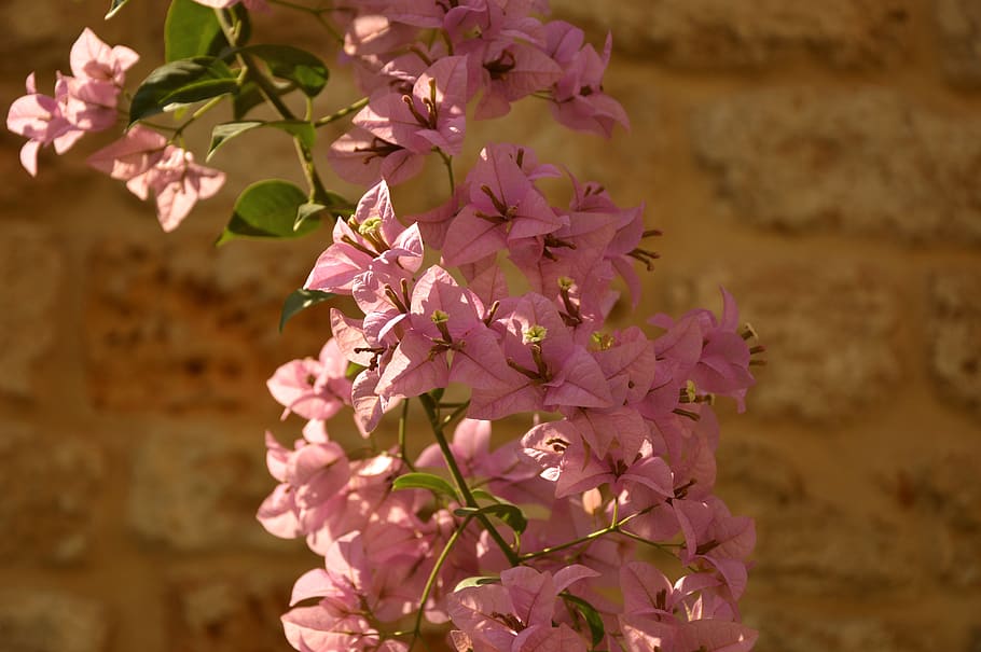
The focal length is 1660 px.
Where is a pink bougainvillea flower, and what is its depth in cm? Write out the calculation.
Position in the image: (540, 365)
Edge pixels: (502, 307), (569, 407)
Size in the image = √((569 − 502)² + (407 − 307)²) = 120 px
Actual size ≈ 3.8 cm
Depth = focal length × actual size / size in the image = 1660 × 3.8 / 120 = 52.6 cm
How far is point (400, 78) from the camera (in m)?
0.591
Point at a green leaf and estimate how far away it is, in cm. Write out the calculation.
Position in the image: (181, 85)
Edge pixels: (129, 105), (231, 69)
Size in the image = √((231 − 129)² + (105 − 69)²) = 108 px
Actual size ≈ 3.9 cm
Depth = focal length × actual size / size in the image = 1660 × 3.9 / 108 = 59.9 cm
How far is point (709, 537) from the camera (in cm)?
57.7
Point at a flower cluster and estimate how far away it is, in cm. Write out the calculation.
Position in the image: (557, 465)
Edge pixels: (385, 184), (622, 646)
Size in the image = √((622 − 385)² + (646 − 184)²) = 519 px
Actual size ≈ 17.6 cm
Depth = focal length × actual size / size in the image = 1660 × 17.6 / 519 = 56.3 cm
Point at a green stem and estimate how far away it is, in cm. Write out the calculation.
Position in the image: (279, 108)
Edge pixels: (217, 9), (329, 203)
Size in the image = √((329 − 217)² + (203 − 9)²) = 224 px
Actual size ≈ 8.7 cm
Depth = focal length × actual size / size in the image = 1660 × 8.7 / 224 = 64.5 cm
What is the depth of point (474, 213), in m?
0.556
